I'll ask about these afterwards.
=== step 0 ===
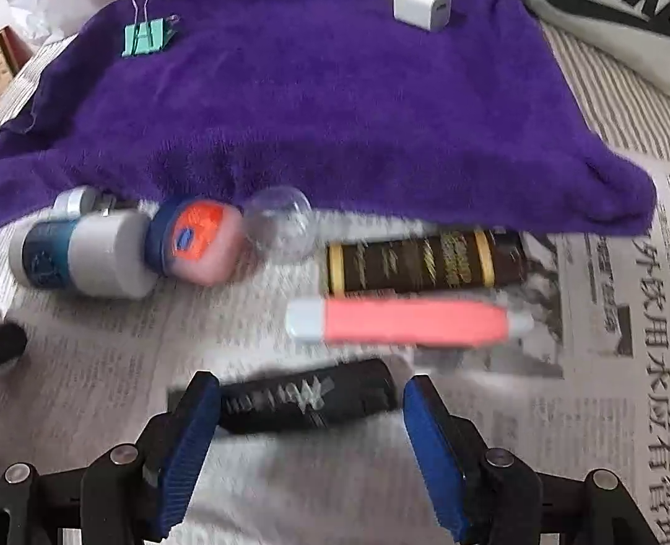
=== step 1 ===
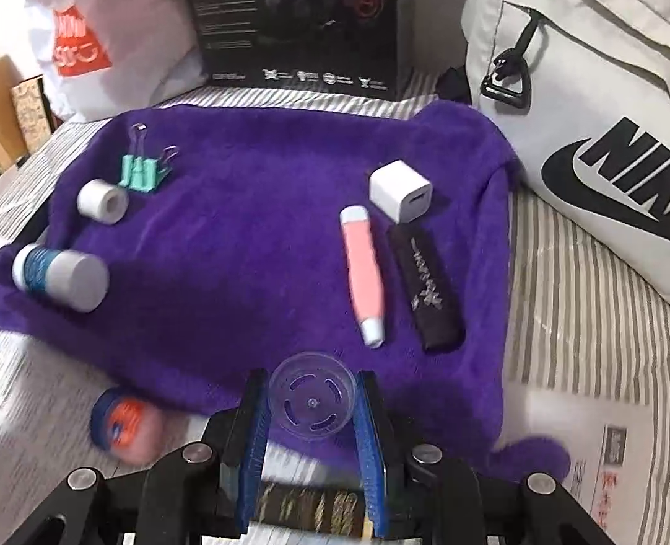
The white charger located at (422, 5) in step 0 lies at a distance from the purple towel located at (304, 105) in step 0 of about 10.7 cm.
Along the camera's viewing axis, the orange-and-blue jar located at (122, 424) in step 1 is 15.5 cm out.
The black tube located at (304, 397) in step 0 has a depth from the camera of 11.7 cm.
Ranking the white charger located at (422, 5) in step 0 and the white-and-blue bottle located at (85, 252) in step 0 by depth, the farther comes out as the white charger.
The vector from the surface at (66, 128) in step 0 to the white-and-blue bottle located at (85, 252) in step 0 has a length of 15.9 cm.
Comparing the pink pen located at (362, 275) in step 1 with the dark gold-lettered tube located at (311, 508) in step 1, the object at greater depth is the pink pen.
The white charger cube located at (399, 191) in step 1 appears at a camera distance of 21.8 cm.
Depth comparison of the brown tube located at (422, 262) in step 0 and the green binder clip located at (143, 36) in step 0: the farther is the green binder clip.
